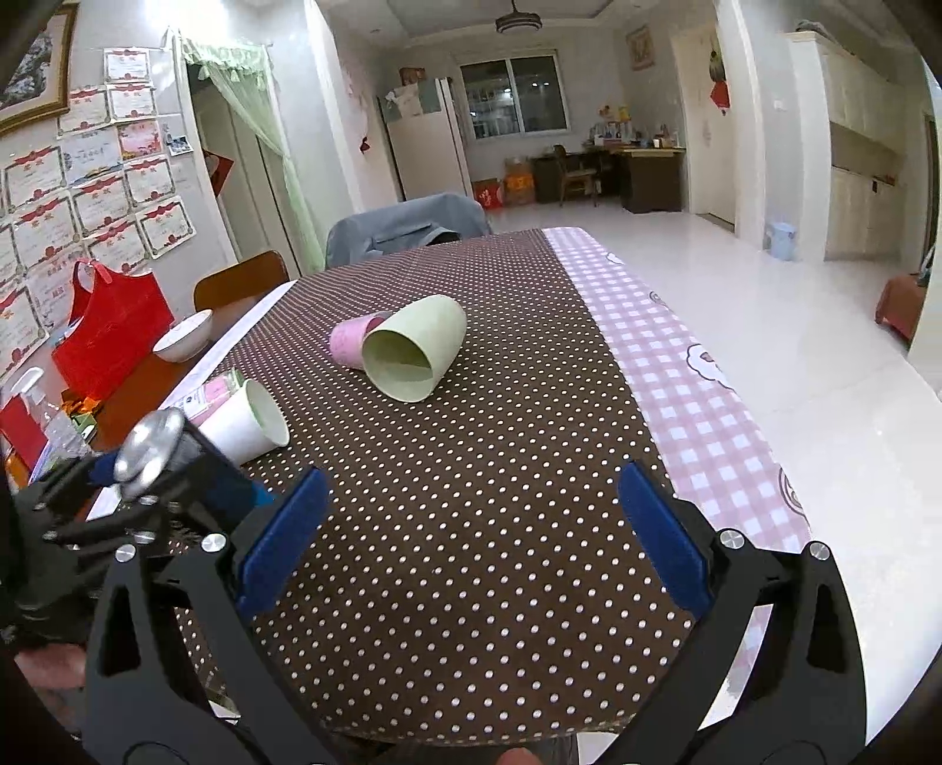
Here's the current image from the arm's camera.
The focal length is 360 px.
If this photo were rotated 180 degrees, would the white paper cup located at (250, 426) end up left of centre? Format: JSON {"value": "no"}
Would the pale yellow-green cup located at (427, 349) have to shift left in the image to move horizontally toward the white paper cup located at (250, 426)? Format: JSON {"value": "yes"}
